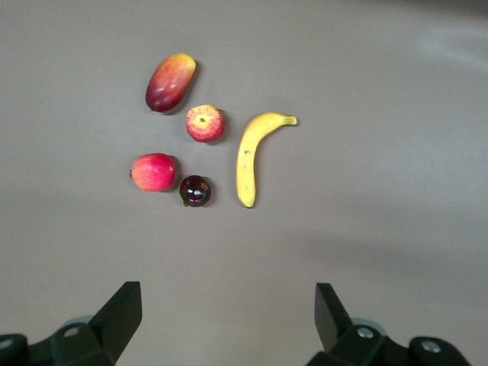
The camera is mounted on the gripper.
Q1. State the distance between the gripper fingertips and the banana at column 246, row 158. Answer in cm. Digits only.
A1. 39.6

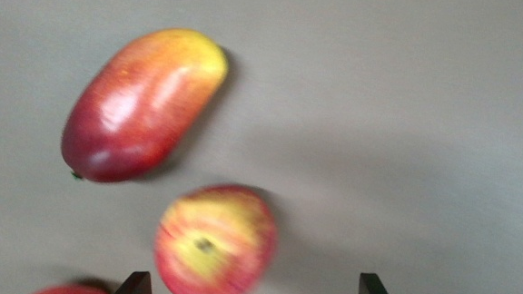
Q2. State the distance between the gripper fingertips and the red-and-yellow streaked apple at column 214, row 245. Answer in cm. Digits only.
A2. 4.5

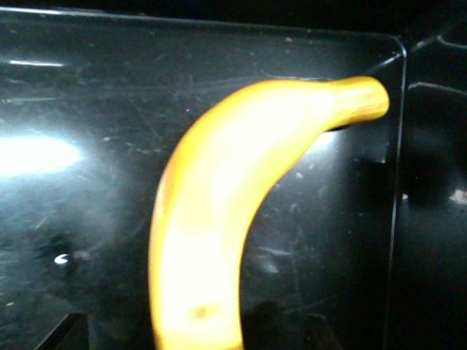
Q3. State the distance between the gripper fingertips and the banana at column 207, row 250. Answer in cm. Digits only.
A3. 5.8

